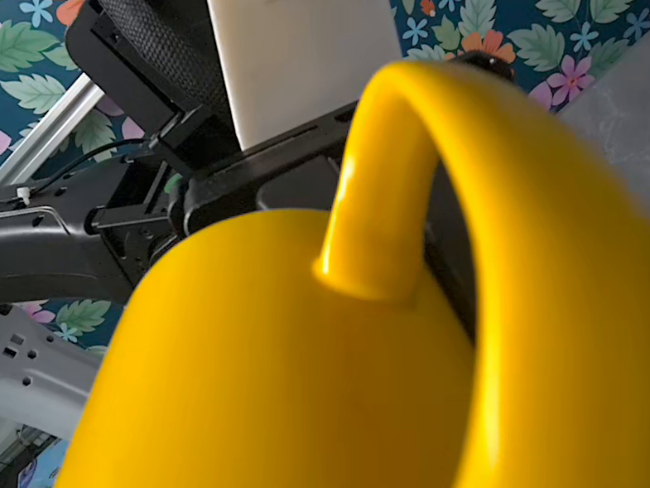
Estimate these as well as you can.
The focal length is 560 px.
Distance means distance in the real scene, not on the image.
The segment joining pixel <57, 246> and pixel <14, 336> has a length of one hundred sixty millimetres.
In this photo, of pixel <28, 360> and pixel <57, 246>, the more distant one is pixel <28, 360>.
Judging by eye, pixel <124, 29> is one hundred ninety-two millimetres from the camera.
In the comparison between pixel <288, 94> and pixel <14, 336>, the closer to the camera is pixel <288, 94>.
